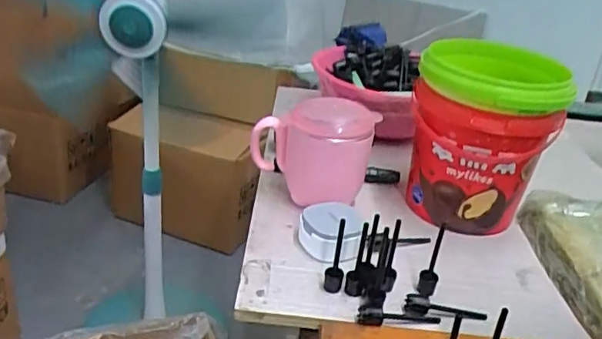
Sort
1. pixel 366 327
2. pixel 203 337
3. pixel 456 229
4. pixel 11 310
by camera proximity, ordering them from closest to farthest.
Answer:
1. pixel 366 327
2. pixel 456 229
3. pixel 203 337
4. pixel 11 310

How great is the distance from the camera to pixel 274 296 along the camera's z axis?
44.4 centimetres

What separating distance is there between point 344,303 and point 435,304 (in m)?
0.07

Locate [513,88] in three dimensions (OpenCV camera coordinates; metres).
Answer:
(0.169, -0.064, 0.463)

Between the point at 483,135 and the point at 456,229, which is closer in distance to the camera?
the point at 483,135

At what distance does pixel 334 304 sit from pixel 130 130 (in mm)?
1353

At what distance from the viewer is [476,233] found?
54.8cm

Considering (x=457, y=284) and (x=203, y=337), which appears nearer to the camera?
(x=457, y=284)

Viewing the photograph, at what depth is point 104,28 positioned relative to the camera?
947 mm

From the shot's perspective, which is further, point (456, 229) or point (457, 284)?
point (456, 229)

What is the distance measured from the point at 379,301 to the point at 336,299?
3.6 centimetres

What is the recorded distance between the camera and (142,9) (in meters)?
1.00

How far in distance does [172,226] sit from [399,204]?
1250mm

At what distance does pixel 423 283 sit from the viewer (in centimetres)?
46.0

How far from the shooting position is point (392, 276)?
1.492ft

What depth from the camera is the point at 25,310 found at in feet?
4.90

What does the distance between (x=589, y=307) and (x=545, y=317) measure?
210 mm

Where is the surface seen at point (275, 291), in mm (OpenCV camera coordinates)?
(-19, 94, 449)

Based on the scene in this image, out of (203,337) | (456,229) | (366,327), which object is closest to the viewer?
(366,327)

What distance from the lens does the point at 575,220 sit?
31.2 cm

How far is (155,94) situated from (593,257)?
943 mm

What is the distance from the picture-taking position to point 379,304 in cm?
42.6

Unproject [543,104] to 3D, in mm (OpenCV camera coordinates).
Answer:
(199, -53, 477)
